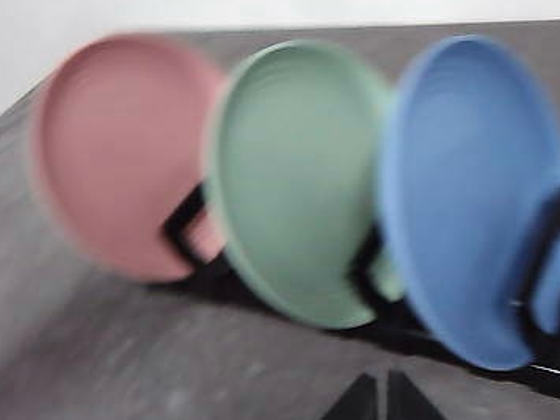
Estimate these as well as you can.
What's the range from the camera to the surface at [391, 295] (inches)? About 19.4 in.
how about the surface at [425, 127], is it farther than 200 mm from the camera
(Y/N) Y.
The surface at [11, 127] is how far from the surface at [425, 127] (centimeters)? About 72.3 cm.
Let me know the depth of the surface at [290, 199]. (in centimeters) About 48.4 cm.
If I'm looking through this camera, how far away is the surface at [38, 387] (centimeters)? About 59.4 cm.
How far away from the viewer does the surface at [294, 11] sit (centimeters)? About 92.4 cm.
